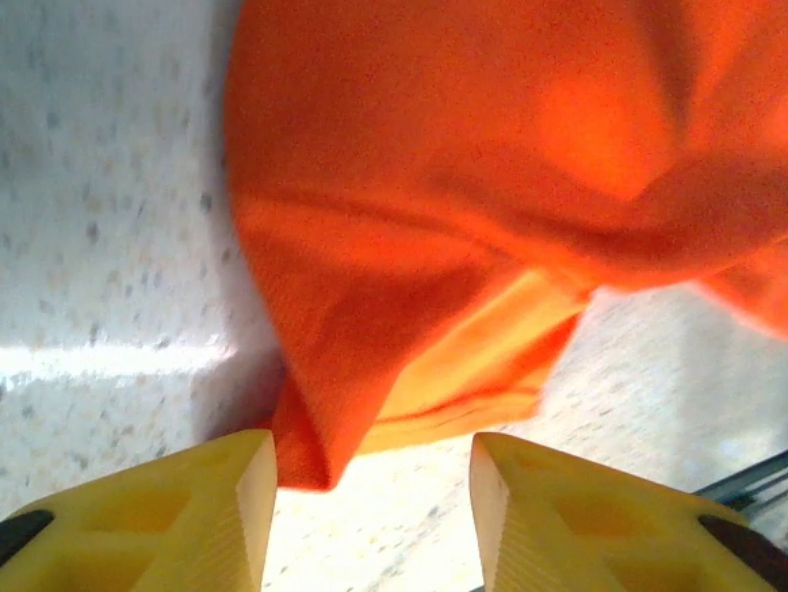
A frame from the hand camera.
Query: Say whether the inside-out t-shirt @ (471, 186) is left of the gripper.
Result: no
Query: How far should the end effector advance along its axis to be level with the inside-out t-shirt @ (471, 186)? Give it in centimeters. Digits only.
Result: 8.8
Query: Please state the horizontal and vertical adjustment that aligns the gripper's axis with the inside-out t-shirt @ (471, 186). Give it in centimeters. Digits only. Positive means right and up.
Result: [3.0, 2.1]
